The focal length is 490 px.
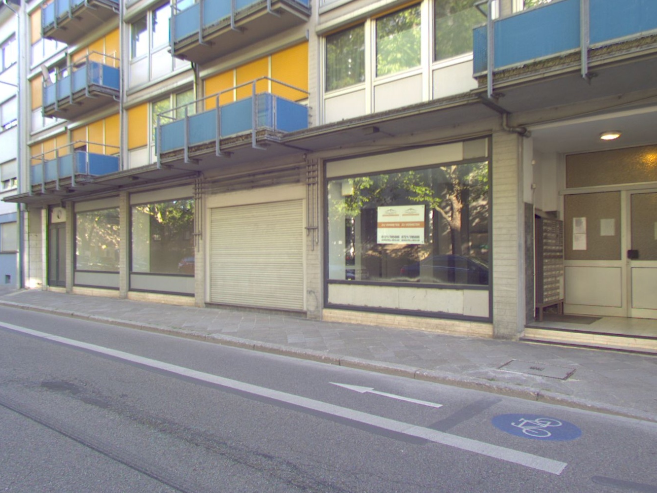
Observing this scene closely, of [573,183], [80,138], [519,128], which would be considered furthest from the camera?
[80,138]

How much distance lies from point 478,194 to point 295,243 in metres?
8.24

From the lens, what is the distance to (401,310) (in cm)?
935

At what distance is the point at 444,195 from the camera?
1491 centimetres

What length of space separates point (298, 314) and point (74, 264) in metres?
11.3

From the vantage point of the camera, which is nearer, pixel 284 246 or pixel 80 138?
pixel 284 246

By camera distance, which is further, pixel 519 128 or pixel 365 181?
pixel 365 181

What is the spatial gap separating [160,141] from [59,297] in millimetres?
8916

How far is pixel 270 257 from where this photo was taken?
11.5 meters

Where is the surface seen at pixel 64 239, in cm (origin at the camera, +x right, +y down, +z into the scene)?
(-1019, -25, 1834)

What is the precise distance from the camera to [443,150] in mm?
8807

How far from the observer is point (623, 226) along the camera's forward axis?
931 cm

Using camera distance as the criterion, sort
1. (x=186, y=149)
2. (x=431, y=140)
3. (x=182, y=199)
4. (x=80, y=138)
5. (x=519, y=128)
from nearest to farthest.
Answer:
(x=519, y=128), (x=431, y=140), (x=186, y=149), (x=182, y=199), (x=80, y=138)

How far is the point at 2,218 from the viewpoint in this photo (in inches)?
879

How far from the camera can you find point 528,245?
809 cm

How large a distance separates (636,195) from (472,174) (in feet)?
9.24

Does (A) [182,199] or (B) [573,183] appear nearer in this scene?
(B) [573,183]

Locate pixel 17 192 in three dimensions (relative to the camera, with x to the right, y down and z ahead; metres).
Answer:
(-13.40, -2.27, 20.37)

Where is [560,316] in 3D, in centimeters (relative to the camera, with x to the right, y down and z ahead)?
(424, 125, 931)

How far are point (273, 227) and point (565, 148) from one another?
619cm

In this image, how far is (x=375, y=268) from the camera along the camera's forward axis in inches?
768

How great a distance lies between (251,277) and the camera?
11.8 metres

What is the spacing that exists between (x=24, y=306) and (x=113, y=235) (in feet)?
16.0
